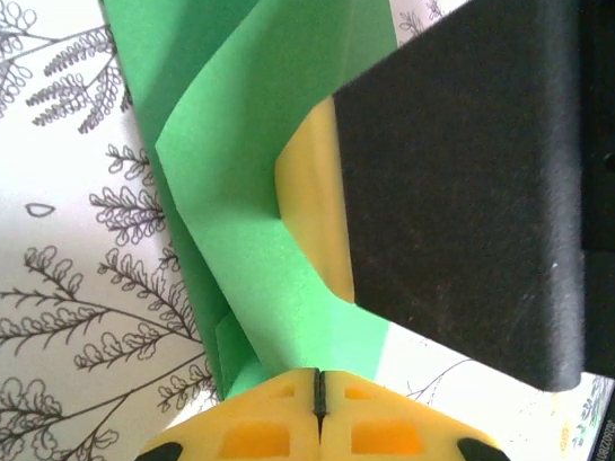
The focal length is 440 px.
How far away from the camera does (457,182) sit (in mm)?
61

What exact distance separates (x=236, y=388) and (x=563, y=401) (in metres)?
0.265

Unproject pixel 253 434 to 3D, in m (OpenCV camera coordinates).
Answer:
(-0.009, 0.033, 0.071)

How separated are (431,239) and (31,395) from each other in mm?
73

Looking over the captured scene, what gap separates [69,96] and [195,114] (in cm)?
2.3

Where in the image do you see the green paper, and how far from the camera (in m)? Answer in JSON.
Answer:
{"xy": [251, 186], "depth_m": 0.103}

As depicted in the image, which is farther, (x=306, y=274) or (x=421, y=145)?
(x=306, y=274)

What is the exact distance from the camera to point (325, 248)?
0.078 m

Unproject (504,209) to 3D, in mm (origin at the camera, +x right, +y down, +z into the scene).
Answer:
(26, -3, 58)

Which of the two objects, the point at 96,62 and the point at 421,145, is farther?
the point at 96,62

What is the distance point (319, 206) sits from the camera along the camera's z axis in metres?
0.078

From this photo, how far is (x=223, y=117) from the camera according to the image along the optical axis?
9.5cm

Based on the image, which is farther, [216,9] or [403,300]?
[216,9]

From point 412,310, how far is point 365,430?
21 millimetres

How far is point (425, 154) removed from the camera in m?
0.063

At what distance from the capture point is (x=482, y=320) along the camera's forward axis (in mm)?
64

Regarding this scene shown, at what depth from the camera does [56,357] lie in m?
0.079

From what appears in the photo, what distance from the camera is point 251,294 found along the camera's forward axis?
106mm
